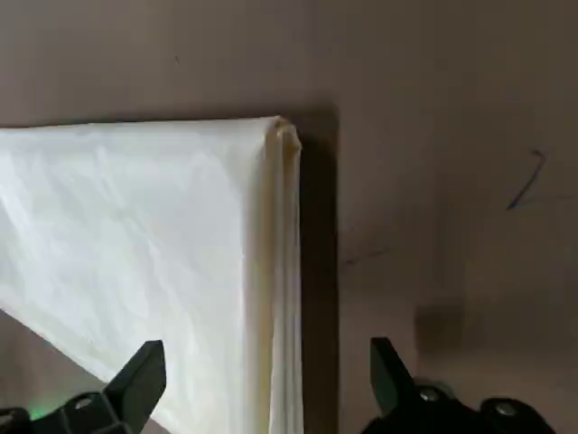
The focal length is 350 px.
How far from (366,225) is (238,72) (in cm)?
9.5

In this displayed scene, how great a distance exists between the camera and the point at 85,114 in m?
0.26

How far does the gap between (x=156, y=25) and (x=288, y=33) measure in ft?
0.30

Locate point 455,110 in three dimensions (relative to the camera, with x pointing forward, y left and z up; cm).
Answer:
(11.9, -5.6, 3.7)

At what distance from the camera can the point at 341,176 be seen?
5.86 inches

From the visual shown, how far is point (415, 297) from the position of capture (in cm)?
14.2

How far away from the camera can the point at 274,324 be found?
0.552ft

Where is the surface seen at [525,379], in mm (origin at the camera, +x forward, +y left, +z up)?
(125, -85, -58)

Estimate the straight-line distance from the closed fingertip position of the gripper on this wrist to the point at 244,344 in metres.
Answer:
0.03

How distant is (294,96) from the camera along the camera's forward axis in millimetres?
153

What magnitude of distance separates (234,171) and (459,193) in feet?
0.31

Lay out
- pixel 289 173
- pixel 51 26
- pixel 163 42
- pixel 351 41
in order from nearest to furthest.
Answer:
pixel 351 41 < pixel 289 173 < pixel 163 42 < pixel 51 26

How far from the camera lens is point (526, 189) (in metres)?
0.11

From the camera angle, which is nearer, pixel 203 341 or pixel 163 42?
pixel 163 42

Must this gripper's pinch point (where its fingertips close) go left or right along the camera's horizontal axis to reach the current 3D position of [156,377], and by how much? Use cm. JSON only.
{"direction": "left", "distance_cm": 4.2}

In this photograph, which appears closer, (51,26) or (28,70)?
(51,26)

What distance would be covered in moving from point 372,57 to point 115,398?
0.14 m

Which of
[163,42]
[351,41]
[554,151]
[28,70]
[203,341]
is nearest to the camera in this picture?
[554,151]

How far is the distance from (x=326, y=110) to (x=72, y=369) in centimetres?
42.8

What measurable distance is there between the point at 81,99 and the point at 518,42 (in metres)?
0.27

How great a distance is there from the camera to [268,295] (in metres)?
0.17

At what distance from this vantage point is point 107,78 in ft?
0.76

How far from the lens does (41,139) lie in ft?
0.95

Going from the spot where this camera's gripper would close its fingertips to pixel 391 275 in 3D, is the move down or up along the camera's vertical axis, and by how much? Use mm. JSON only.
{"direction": "up", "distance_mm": 31}

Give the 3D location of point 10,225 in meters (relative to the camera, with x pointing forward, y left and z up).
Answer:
(0.382, 0.308, -0.008)

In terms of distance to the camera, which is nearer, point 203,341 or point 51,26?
point 203,341

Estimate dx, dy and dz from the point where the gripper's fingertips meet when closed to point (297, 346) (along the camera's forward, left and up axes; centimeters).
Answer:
(2.2, -1.2, -1.1)
